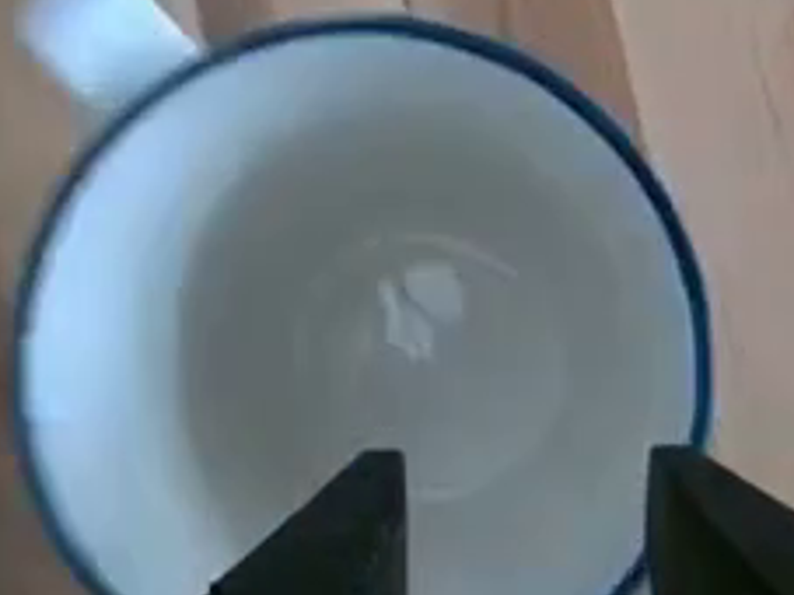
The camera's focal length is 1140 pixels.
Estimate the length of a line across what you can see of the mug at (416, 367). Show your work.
True size ≈ 8.4 cm
Edges: (22, 289), (708, 425)
Apparent size = √((708 - 22)² + (425 - 289)²) = 699 px
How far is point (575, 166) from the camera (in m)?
0.138
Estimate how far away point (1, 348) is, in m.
0.250
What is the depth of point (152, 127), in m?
0.139
